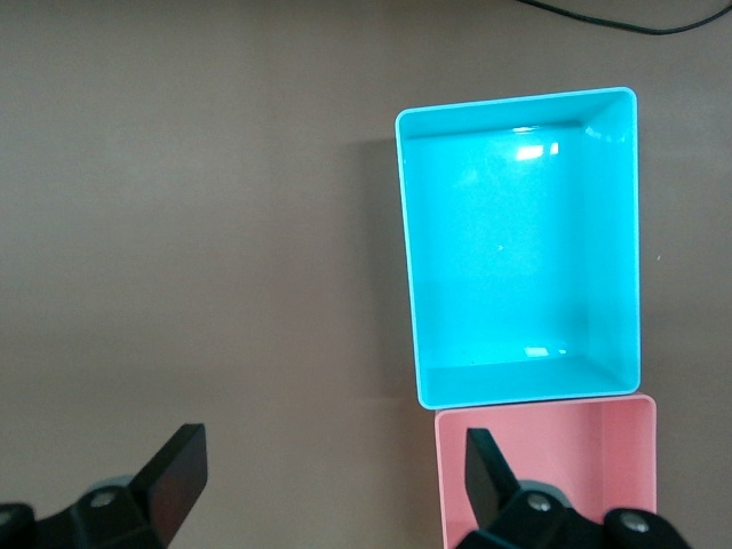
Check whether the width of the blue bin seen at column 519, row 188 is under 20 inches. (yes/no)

Yes.

